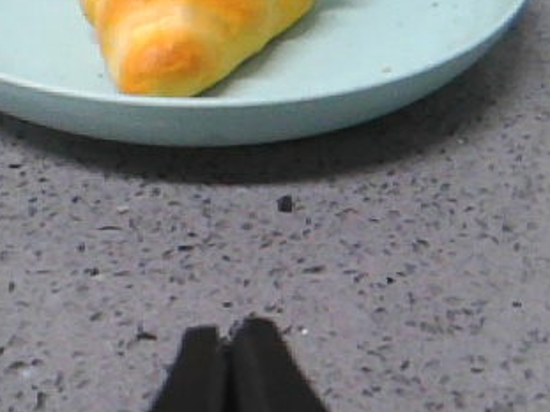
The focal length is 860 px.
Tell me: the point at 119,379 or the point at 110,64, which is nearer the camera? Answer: point at 119,379
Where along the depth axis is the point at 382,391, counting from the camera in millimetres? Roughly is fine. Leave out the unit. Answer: 166
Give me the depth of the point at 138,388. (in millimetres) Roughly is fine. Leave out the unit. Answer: 162
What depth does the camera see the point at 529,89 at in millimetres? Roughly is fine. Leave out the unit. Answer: 247
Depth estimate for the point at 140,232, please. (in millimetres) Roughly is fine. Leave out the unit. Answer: 193
